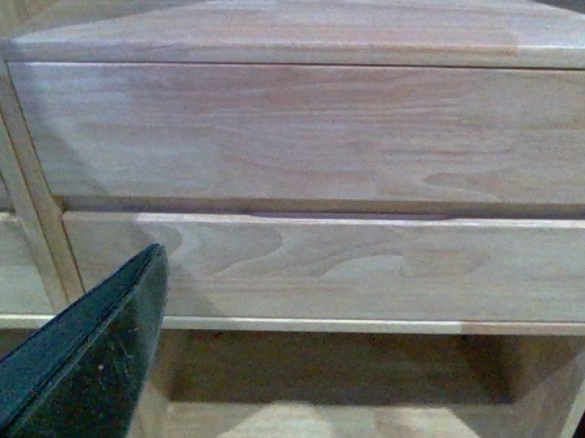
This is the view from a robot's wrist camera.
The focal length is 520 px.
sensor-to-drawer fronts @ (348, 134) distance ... 17 in
